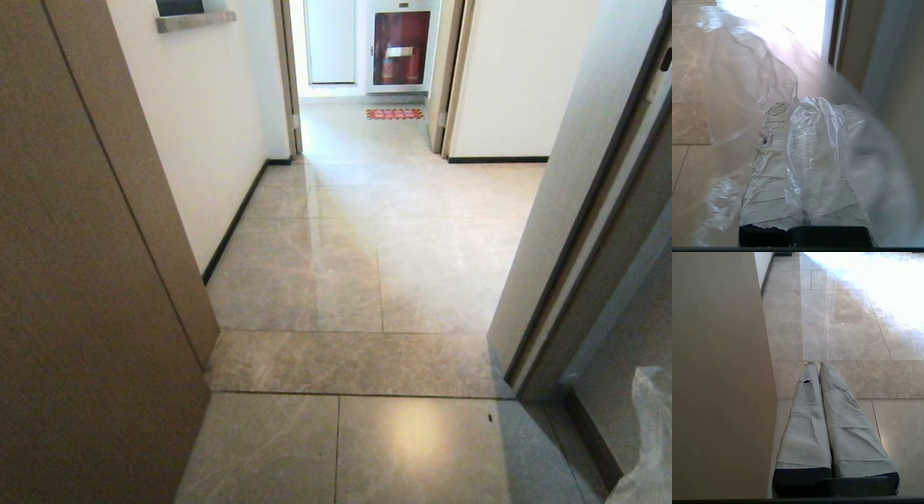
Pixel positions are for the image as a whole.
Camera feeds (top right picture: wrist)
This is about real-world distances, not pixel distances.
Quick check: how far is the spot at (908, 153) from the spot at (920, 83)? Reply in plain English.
Straight-line distance, the spot at (908, 153) to the spot at (920, 83): 16.6 centimetres.

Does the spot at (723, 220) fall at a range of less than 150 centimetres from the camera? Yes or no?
Yes.

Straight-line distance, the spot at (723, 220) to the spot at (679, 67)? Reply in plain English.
Taking depth into account, the spot at (723, 220) and the spot at (679, 67) are 96.1 centimetres apart.

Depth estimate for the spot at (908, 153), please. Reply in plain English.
Measured from the camera, the spot at (908, 153) is 61.2 centimetres away.

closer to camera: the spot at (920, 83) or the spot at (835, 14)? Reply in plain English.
The spot at (920, 83) and the spot at (835, 14) differ in depth, and the closer of them is the spot at (920, 83).

